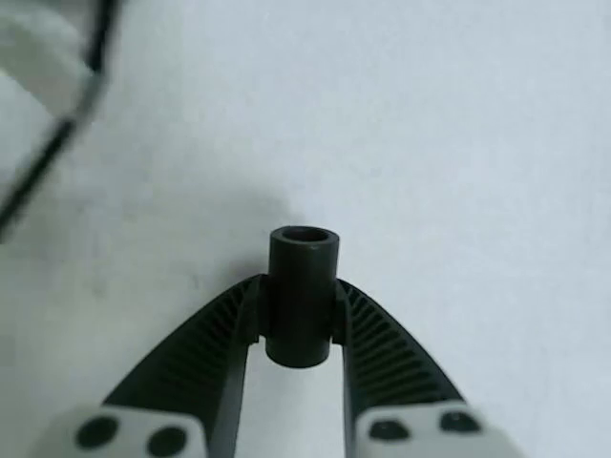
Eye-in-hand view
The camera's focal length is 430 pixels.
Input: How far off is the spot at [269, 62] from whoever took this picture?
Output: 0.144 metres
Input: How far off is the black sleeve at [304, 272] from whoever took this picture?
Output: 0.116 metres
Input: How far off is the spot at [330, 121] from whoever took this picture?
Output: 0.145 metres
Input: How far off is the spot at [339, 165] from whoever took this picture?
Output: 0.145 metres
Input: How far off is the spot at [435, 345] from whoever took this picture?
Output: 0.147 metres
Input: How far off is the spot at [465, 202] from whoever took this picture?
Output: 0.145 metres
